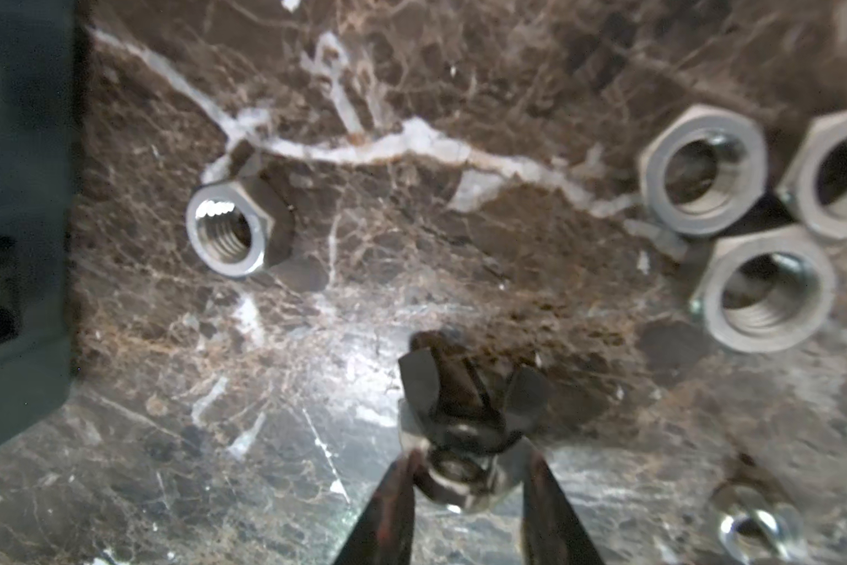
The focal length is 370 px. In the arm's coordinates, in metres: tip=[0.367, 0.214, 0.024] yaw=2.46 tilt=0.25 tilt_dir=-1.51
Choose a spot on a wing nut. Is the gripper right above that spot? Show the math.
Wing nut: at (466, 437)
Going straight down, the gripper lands at: (468, 478)
Offset right in the picture ≈ -0.001 m
Offset up in the picture ≈ 0.011 m
Picture right, in the arm's axes = (cos(yaw), sin(yaw)) = (cos(2.46), sin(2.46)) = (-0.777, 0.630)
Picture up, in the arm's axes = (-sin(yaw), cos(yaw)) = (-0.630, -0.777)
Move = offset right × picture right + offset up × picture up = -0.001 × (-0.777, 0.630) + 0.011 × (-0.630, -0.777) = (-0.006, -0.009) m
Target = tip + move = (0.367, 0.214) + (-0.006, -0.009) = (0.361, 0.205) m
Length of the move = √((-0.006)² + (-0.009)²) = 0.011 m
Lined up (within 0.02 m)? 0.011 < 0.02, so yes
